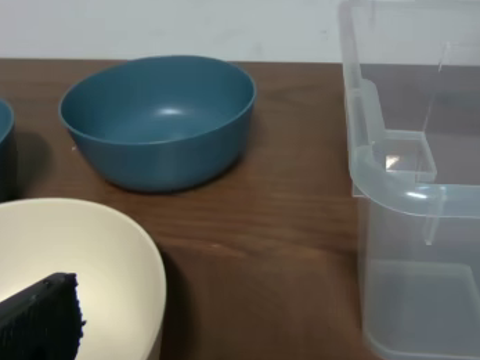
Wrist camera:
How far apart are the jaw tips and the blue bowl at (x=158, y=112), in m? Leave out the unit.
Answer:
0.40
